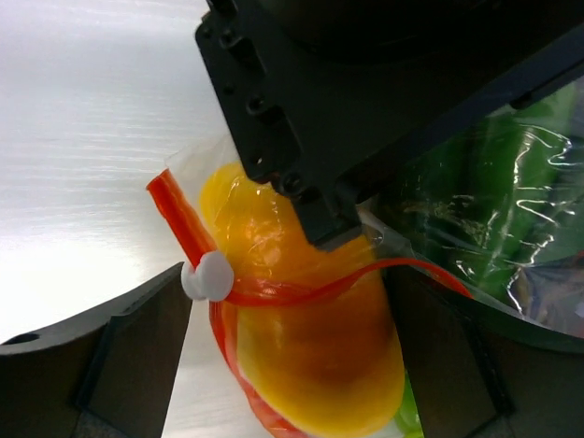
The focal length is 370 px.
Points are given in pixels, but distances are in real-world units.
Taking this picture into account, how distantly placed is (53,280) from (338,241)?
143 mm

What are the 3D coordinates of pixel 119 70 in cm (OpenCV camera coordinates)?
(-7.5, -6.5, 15.9)

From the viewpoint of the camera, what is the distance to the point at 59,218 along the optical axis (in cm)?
15.6

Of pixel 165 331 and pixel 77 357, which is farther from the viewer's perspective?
pixel 165 331

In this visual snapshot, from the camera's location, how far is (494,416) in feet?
0.23

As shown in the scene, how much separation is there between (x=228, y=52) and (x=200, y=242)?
0.06 meters

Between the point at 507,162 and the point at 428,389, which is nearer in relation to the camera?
the point at 428,389

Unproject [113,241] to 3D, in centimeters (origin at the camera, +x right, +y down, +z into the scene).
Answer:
(-7.9, 1.0, 16.1)

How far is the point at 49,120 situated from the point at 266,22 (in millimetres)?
128

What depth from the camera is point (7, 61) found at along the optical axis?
0.493 feet

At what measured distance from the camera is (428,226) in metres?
0.15

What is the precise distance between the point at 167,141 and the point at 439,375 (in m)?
0.14

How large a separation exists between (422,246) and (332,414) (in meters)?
0.07

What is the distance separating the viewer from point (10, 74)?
15.1 cm

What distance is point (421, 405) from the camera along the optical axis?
11.0 cm

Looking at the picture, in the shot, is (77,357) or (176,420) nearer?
(77,357)

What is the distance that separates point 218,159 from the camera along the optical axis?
0.17 m

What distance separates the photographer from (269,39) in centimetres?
7.0

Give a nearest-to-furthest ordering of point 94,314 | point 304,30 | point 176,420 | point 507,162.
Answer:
point 304,30 < point 94,314 < point 507,162 < point 176,420

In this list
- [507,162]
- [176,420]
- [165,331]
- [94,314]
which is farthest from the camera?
[176,420]

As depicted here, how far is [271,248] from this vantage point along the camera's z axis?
0.382ft

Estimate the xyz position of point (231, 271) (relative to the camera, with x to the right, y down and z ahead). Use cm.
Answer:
(-1.8, 1.6, 11.1)

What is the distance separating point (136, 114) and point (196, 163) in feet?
0.11
